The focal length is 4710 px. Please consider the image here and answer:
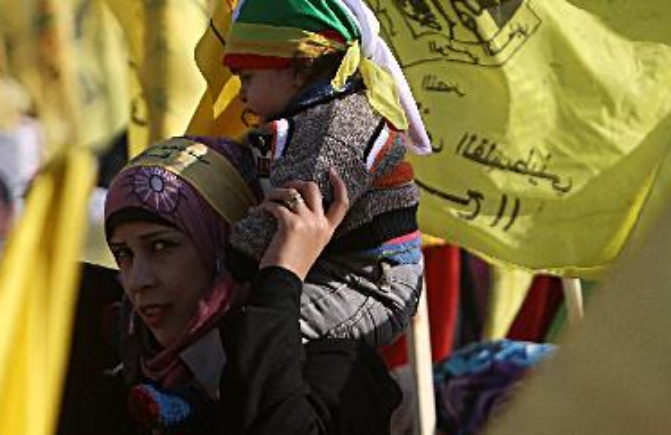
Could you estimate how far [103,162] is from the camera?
24.8 meters

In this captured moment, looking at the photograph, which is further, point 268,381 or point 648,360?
point 268,381

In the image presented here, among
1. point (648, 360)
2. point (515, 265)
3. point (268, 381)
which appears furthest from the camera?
point (515, 265)

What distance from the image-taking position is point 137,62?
10.3 meters

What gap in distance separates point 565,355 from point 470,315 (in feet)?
28.5

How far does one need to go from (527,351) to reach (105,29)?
14876 mm

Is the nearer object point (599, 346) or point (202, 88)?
point (599, 346)

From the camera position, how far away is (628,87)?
9405 millimetres

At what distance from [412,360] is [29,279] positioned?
169 inches

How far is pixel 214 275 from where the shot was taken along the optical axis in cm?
665

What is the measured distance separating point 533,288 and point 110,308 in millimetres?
5128

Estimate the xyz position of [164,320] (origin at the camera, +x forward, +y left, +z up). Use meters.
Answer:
(6.61, 0.24, -0.15)

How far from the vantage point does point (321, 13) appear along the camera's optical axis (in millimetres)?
6857

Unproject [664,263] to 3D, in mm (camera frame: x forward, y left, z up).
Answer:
(3672, -256, -36)

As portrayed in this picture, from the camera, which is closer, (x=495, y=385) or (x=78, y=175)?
(x=78, y=175)

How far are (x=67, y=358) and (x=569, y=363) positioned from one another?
11.9ft

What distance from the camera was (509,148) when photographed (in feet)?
30.5

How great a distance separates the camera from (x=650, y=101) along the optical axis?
9.38 m

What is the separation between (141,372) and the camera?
670cm

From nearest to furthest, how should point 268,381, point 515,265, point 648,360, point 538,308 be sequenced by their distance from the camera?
1. point 648,360
2. point 268,381
3. point 515,265
4. point 538,308

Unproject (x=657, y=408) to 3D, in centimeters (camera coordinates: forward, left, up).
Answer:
(364, -25, -15)

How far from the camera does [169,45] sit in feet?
33.2

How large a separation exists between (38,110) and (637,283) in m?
20.7
